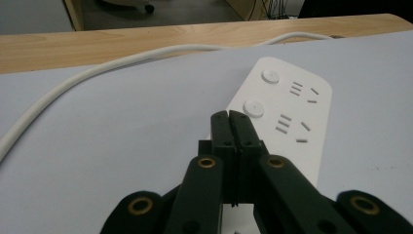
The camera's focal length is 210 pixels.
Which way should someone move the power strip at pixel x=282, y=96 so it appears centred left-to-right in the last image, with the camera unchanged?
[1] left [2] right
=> 1
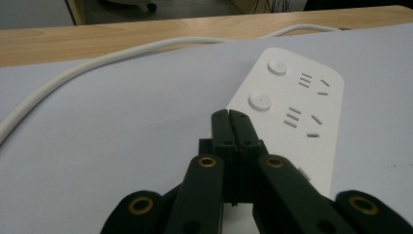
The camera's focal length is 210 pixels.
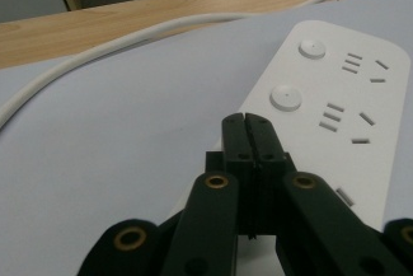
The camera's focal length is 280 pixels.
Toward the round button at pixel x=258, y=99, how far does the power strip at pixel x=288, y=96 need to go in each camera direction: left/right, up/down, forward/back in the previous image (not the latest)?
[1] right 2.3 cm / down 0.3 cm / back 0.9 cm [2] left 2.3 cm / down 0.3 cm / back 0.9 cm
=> 2
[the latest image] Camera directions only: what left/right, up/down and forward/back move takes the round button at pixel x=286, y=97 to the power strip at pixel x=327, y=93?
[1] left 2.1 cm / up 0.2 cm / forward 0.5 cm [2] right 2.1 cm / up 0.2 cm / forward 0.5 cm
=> 2
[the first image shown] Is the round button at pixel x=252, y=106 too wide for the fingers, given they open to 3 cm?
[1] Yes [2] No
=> 2
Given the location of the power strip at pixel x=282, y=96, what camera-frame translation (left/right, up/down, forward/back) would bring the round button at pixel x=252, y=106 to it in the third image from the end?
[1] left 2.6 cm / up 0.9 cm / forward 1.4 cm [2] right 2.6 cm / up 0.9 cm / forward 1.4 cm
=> 2
